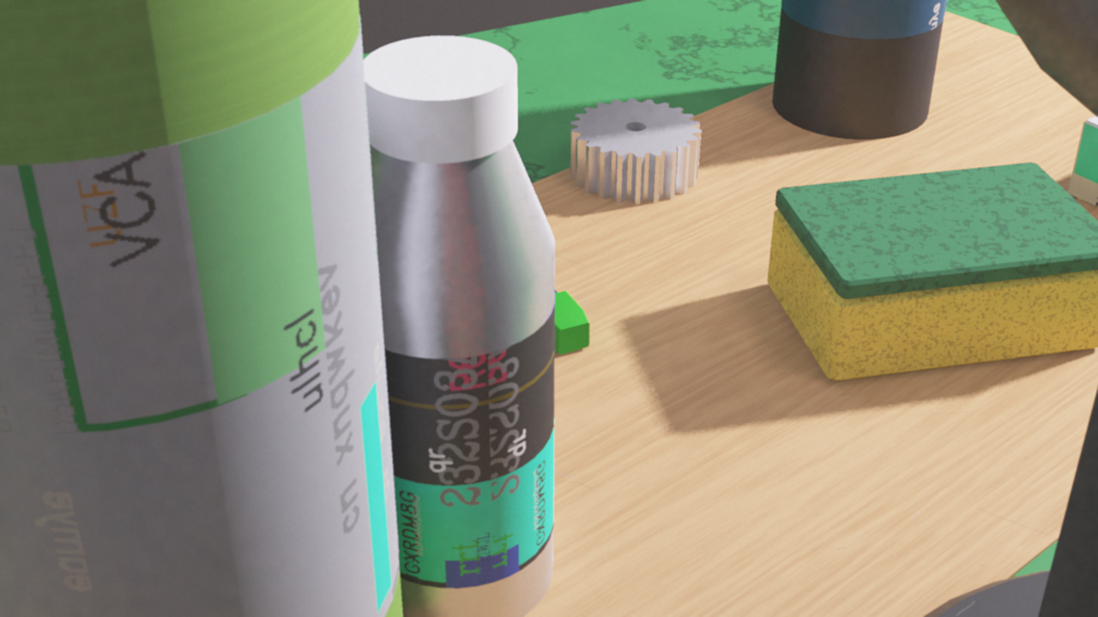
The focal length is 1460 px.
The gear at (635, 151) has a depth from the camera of 49.5 centimetres.
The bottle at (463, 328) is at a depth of 28.7 centimetres.
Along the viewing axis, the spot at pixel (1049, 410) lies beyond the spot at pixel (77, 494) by 18.1 centimetres.
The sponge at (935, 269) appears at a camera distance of 40.1 centimetres.
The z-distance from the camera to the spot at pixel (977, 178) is 44.5 centimetres.
